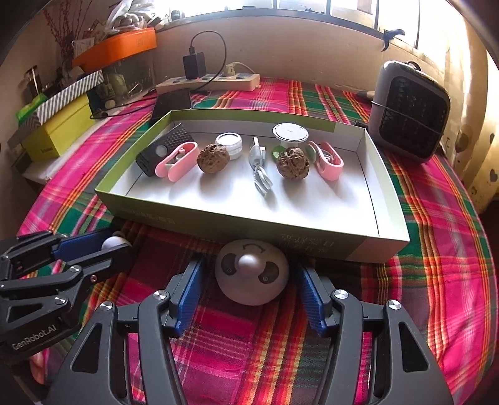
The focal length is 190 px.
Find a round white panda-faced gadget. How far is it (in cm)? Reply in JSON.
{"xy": [252, 270], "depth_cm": 10.0}
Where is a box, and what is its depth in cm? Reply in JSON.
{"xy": [349, 218], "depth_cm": 14.4}
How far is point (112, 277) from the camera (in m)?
0.116
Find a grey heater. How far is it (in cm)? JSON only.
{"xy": [394, 114], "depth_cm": 17.0}
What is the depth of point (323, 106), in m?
0.303
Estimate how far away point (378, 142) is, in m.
0.212
